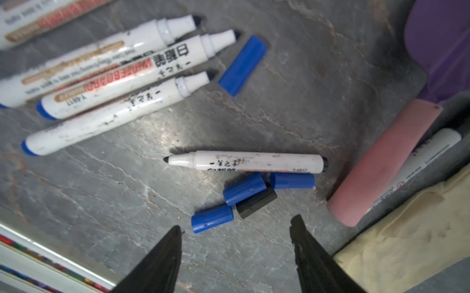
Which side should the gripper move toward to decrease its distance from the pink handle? right
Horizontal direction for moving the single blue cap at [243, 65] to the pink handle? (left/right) right
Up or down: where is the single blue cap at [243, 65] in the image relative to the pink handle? up
